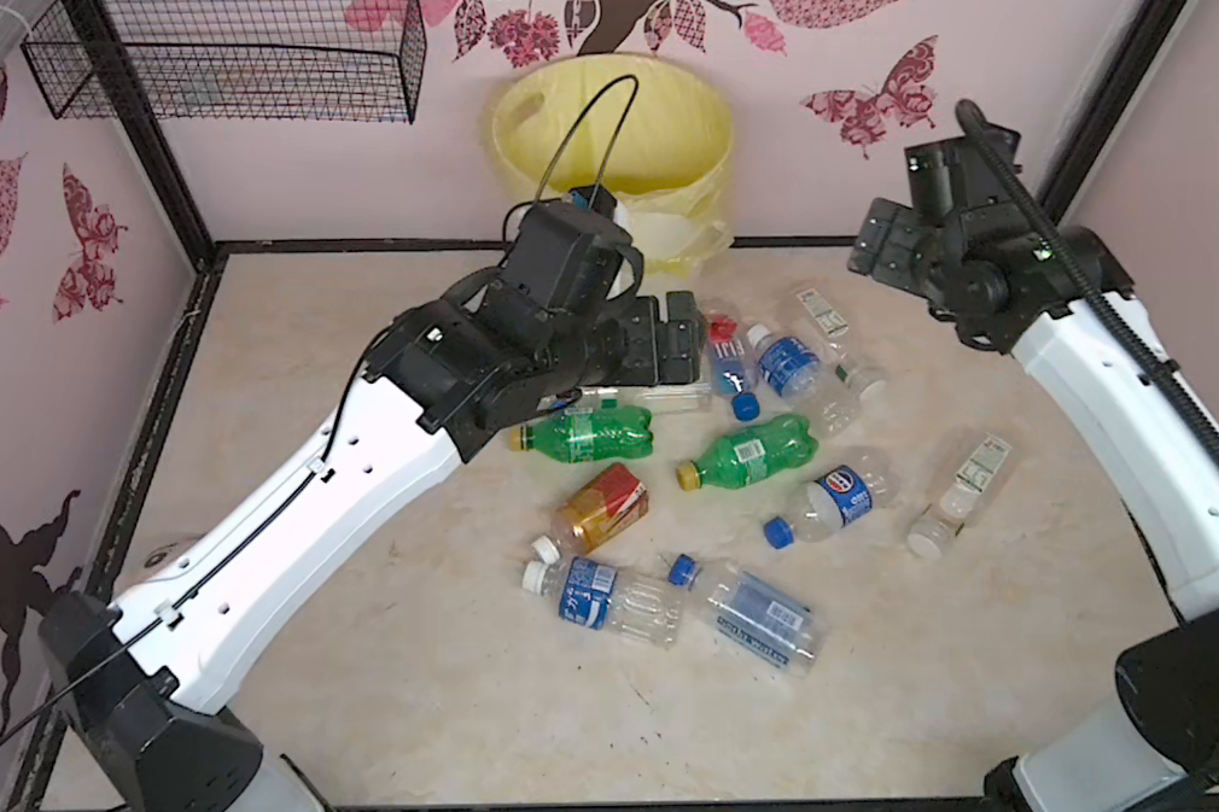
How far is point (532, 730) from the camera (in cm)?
83.0
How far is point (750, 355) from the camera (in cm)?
105.8
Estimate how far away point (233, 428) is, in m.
1.047
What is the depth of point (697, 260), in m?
0.944
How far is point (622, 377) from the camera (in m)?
0.631
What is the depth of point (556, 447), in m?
0.979
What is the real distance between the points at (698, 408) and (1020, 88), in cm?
59.0
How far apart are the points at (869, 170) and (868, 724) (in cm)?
70.4
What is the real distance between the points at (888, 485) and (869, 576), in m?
0.100
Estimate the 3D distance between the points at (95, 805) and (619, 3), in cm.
96.8
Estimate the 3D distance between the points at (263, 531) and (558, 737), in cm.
50.3
